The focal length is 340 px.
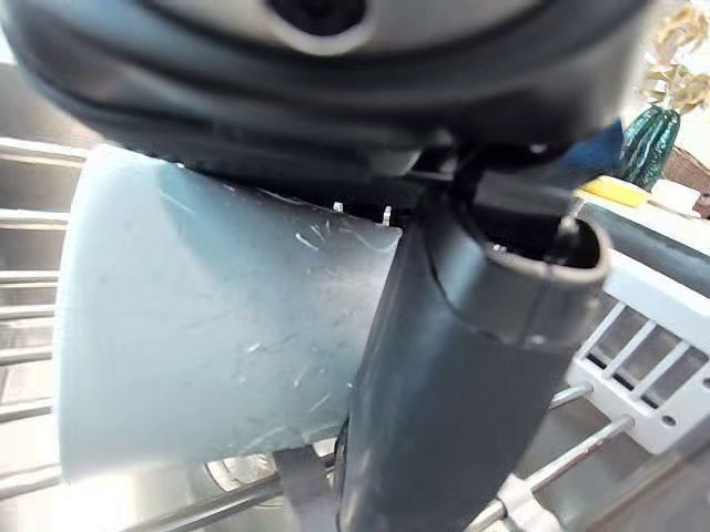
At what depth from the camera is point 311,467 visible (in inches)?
3.42

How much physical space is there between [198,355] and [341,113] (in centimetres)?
5.4

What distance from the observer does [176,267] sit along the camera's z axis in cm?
6.7

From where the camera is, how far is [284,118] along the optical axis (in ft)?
0.15

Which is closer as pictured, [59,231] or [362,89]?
[362,89]

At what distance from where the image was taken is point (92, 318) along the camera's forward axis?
0.204 feet

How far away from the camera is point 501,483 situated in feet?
0.22

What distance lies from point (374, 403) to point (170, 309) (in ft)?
0.15

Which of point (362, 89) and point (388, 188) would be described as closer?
point (362, 89)

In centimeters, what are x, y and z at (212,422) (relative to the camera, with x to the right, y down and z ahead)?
(-3.5, 3.2, 7.4)

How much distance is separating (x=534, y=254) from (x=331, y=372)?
5.1cm

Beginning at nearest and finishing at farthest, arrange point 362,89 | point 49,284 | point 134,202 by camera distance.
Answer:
1. point 362,89
2. point 134,202
3. point 49,284

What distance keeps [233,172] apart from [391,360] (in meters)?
0.05

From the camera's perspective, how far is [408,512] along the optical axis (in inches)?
2.76

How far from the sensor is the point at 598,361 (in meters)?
0.22

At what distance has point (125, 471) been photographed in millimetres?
72

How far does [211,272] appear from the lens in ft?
0.23

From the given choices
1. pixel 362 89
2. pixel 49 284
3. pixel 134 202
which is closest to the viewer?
pixel 362 89

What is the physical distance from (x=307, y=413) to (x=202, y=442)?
0.077ft

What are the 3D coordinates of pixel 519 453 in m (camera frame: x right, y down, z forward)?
(0.029, 0.034, 0.065)

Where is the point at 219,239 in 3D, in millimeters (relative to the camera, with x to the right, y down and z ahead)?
(-31, -8, 69)

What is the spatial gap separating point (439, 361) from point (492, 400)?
1.1cm

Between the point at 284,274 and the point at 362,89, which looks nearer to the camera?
the point at 362,89
